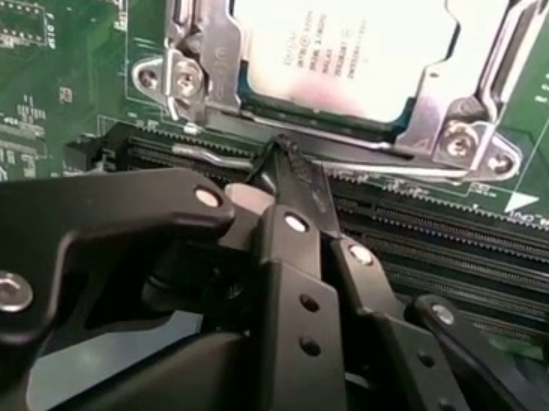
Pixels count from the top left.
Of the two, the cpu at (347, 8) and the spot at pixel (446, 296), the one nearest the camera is the cpu at (347, 8).
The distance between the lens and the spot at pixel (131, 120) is seventeen centimetres.
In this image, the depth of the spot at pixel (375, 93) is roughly fourteen centimetres.
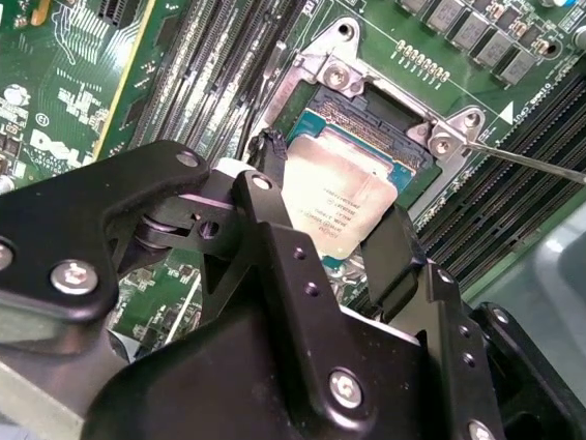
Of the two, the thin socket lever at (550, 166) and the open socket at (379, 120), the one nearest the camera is the thin socket lever.
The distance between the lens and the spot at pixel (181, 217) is eleven centimetres.
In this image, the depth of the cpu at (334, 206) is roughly fifteen centimetres.
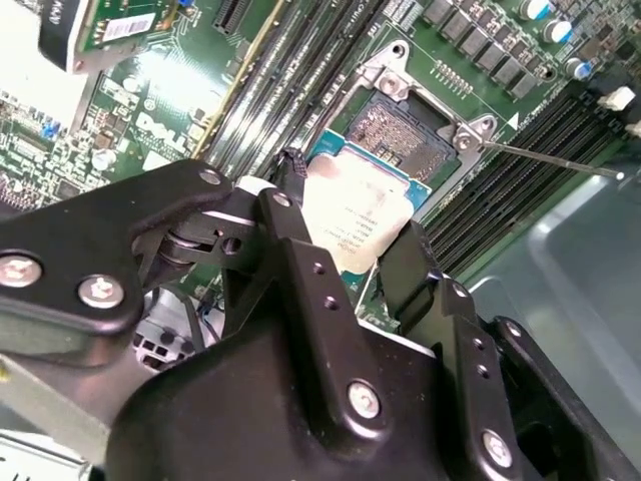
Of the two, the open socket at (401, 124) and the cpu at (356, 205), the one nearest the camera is the cpu.
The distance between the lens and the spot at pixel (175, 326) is thirty centimetres.
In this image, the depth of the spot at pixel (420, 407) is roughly eight centimetres.
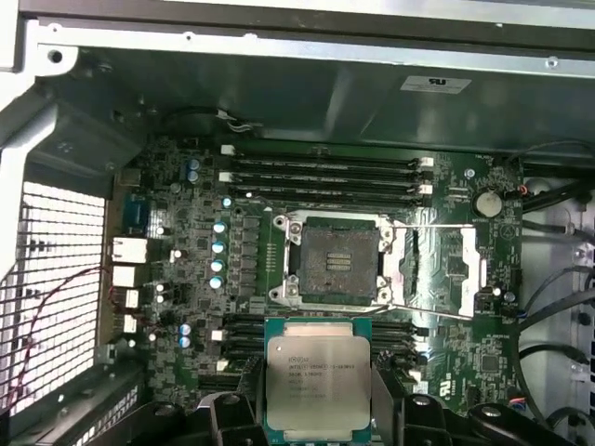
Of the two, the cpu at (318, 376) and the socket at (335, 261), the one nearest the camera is the cpu.
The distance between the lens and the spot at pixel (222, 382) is twenty-eight centimetres.
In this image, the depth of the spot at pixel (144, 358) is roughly twenty-eight centimetres.
